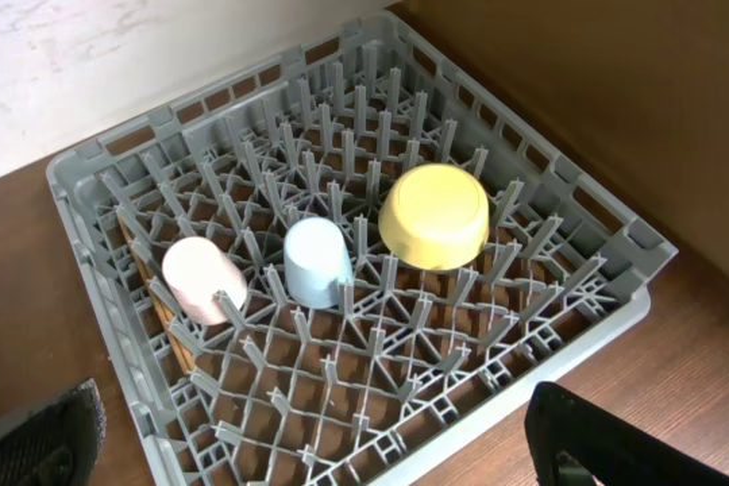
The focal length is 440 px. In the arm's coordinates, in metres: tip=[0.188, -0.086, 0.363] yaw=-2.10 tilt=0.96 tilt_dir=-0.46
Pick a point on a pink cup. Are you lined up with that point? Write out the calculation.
Pink cup: pixel (199, 270)
Spot straight below the gripper: (342, 474)
Gap right in the image ~ -0.129 m
Gap up in the image ~ 0.168 m
Image right, in the arm's axes = (cos(yaw), sin(yaw)) = (cos(-2.10), sin(-2.10)) = (-0.505, -0.863)
Image up, in the arm's axes = (-sin(yaw), cos(yaw)) = (0.863, -0.505)
Move = gap right * image right + gap up * image up = -0.129 * (-0.505, -0.863) + 0.168 * (0.863, -0.505) = (0.210, 0.026) m
Target = tip + move = (0.188, -0.086) + (0.210, 0.026) = (0.398, -0.060) m
Distance to move = sqrt(0.210**2 + 0.026**2) = 0.212 m
Lined up (within 0.02 m)? 0.212 >= 0.02, so no
